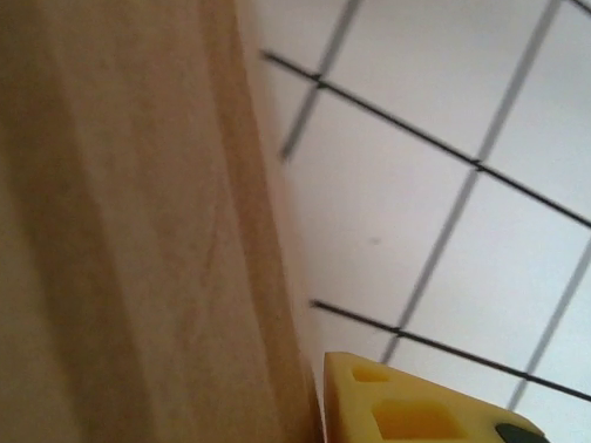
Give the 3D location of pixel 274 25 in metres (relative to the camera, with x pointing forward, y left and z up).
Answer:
(0.203, 0.009, 0.087)

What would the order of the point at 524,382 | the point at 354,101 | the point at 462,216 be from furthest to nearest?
1. the point at 524,382
2. the point at 462,216
3. the point at 354,101

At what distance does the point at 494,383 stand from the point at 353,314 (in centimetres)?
11.0

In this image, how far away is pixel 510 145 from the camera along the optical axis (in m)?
0.25

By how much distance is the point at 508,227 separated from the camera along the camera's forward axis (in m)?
0.26

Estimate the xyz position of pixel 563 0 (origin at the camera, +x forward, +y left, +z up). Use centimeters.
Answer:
(24.1, -14.0, 11.6)

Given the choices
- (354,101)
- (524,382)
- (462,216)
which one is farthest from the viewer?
(524,382)

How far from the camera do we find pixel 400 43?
22.2 centimetres

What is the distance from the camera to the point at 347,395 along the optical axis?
75 millimetres

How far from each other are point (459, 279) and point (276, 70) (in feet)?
0.50

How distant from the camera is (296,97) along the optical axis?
21.3cm

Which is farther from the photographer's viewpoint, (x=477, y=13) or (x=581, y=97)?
(x=581, y=97)

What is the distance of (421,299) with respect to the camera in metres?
0.26

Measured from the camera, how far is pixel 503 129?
24.8 cm

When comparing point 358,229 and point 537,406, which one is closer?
point 358,229

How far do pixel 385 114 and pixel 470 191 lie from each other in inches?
2.62

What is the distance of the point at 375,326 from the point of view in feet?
0.83

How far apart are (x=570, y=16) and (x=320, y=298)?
7.84 inches

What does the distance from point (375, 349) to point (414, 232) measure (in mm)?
68

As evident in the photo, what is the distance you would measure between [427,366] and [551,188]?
12.4 centimetres

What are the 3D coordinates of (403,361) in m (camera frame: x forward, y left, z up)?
(0.264, -0.061, -0.079)

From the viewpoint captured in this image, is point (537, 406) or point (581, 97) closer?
point (581, 97)

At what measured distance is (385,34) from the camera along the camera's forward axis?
0.22m
